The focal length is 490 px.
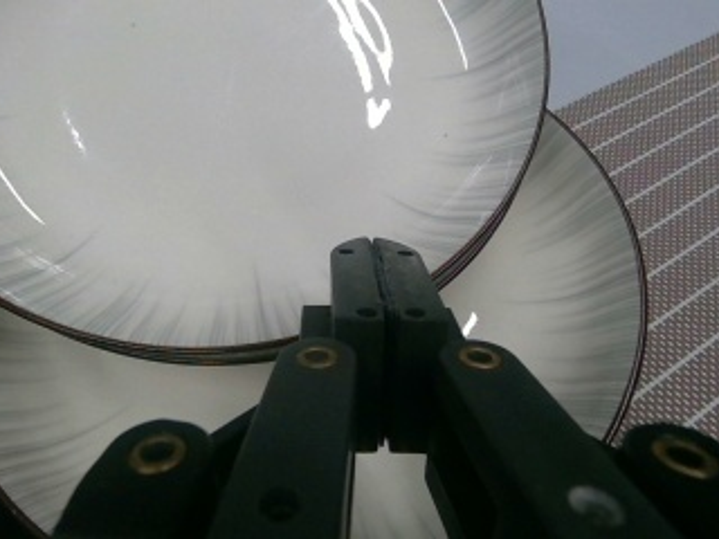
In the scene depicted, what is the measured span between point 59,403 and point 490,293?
122 millimetres

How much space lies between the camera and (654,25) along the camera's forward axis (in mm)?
247

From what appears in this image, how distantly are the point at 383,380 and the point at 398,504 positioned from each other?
0.141ft

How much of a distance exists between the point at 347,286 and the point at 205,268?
8.5 centimetres

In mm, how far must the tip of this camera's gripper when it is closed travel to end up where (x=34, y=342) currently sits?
93

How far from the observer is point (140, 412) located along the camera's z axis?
122 mm

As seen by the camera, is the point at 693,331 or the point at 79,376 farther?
the point at 693,331

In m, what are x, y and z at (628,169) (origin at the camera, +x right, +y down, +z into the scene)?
(0.102, -0.038, 0.192)

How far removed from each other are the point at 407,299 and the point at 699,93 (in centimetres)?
20.8

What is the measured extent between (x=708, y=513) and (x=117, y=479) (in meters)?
0.063

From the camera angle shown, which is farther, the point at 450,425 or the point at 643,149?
the point at 643,149

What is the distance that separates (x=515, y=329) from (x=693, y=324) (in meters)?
0.061

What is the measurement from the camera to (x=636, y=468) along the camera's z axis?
5.9 centimetres

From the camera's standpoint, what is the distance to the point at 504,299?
0.485ft

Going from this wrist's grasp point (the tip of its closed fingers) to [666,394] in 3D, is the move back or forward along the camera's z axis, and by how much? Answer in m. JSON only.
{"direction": "forward", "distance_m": 0.031}

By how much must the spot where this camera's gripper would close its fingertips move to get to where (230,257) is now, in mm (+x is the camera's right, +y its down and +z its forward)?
(-46, -11, 49)

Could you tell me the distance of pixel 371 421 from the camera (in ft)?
0.266

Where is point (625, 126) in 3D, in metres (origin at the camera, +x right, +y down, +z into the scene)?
(0.108, -0.058, 0.205)

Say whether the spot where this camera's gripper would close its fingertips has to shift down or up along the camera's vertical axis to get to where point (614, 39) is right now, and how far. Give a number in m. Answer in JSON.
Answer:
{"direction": "up", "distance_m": 0.117}

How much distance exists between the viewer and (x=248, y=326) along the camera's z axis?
143mm

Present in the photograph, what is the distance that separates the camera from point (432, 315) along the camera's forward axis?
0.080 metres

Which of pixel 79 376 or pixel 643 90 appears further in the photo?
pixel 643 90

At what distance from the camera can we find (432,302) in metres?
0.084

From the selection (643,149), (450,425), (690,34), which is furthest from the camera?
(690,34)

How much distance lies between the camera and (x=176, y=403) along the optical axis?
0.410 ft

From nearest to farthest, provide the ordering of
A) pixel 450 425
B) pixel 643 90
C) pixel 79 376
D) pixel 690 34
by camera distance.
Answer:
pixel 450 425
pixel 79 376
pixel 643 90
pixel 690 34

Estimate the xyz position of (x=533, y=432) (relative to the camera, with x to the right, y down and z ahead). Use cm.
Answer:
(2.1, 1.9, 5.9)
